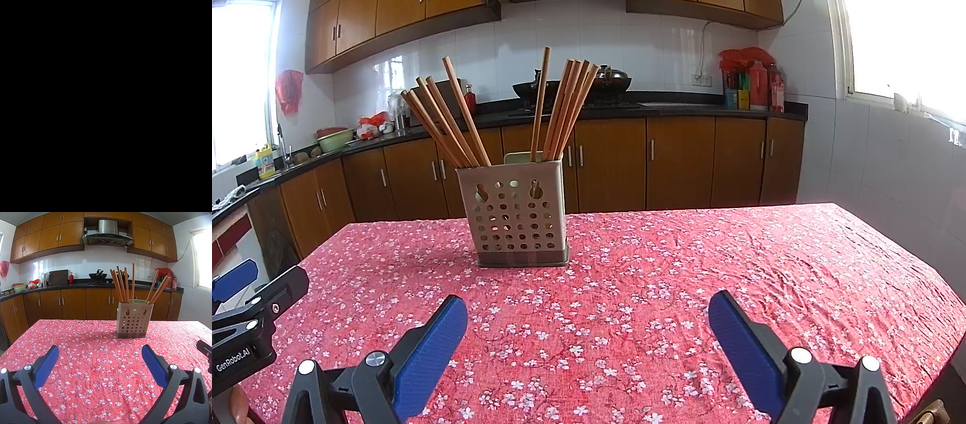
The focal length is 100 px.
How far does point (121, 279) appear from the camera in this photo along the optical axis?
28.5cm

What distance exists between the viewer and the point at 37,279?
170.9 cm

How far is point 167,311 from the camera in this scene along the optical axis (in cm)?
172.8

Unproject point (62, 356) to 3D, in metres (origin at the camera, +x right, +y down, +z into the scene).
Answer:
(-0.132, 0.121, 0.271)

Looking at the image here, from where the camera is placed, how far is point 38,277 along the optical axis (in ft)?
5.597

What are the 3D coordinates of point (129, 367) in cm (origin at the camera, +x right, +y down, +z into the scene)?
(6.8, 13.7, 25.0)

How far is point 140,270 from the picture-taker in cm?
194.2

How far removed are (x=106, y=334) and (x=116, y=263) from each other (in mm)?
1874

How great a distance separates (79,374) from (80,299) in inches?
52.90

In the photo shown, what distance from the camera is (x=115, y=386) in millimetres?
191

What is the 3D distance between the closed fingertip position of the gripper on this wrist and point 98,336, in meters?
0.273

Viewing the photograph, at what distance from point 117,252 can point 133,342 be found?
201.3 cm

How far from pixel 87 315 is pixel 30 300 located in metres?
1.040

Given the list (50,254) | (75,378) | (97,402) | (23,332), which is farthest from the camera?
(50,254)

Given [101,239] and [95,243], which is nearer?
[101,239]

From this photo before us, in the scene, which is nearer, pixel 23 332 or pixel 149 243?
pixel 23 332

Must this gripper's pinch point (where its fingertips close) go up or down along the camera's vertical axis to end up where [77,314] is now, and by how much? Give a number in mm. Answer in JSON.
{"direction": "up", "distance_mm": 96}

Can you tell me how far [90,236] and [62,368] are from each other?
1.765 m

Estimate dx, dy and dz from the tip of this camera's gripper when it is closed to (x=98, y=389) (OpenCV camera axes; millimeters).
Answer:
(-8, 125, 53)

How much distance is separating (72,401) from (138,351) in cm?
25.1

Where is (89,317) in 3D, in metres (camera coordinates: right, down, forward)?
(-0.265, -0.012, 1.580)

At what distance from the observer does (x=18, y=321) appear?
1.160m

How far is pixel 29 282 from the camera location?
1.575 metres

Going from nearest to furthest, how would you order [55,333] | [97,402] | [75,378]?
[97,402] < [75,378] < [55,333]

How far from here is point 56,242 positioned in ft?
3.968

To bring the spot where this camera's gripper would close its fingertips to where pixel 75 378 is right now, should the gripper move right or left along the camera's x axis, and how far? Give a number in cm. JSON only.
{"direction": "left", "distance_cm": 6.7}
